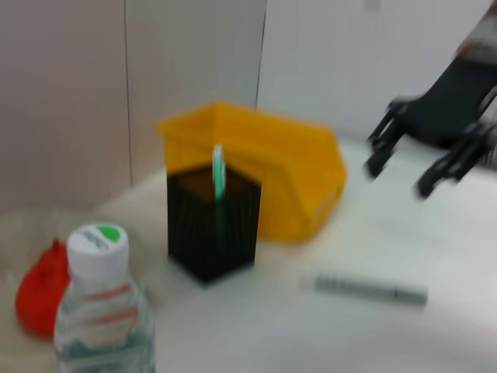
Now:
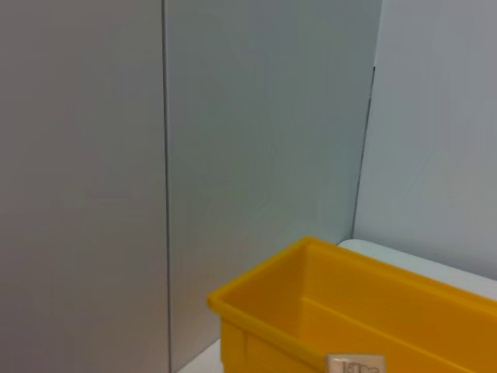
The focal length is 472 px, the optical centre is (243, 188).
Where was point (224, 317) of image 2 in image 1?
[165, 136]
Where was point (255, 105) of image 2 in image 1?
[179, 16]
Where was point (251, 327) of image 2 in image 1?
[181, 138]
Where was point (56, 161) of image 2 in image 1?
[69, 37]
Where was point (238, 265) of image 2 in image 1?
hidden
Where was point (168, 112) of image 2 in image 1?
[126, 14]
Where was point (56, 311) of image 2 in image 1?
[69, 127]
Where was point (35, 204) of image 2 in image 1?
[59, 61]
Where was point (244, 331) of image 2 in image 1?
[177, 143]
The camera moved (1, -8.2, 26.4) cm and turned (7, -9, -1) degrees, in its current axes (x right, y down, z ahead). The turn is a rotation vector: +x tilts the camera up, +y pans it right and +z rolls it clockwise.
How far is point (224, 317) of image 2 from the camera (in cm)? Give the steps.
Match in image 1: (165, 136)
Lens distortion: small
Without the rotation = (165, 136) rotated by (-7, 9, 1) degrees = (241, 194)
Disparity in y = 194 - 317 = -123 px
Pixels from centre = 194 - 188 = 6 px
Depth = (focal length × move down - pixels from centre × move ahead) / disparity = (472 × (-8.2) - 6 × 26.4) / (-123) = (-3870.4 - 158.4) / (-123) = -4028.8 / (-123) = 32.8 cm
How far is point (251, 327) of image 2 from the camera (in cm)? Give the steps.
Match in image 1: (181, 138)
Lens distortion: small
Without the rotation = (181, 138) rotated by (-7, 9, 1) degrees = (256, 196)
Disparity in y = 196 - 327 = -131 px
Pixels from centre = 196 - 188 = 8 px
Depth = (focal length × move down - pixels from centre × move ahead) / disparity = (472 × (-8.2) - 8 × 26.4) / (-131) = (-3870.4 - 211.2) / (-131) = -4081.6 / (-131) = 31.2 cm
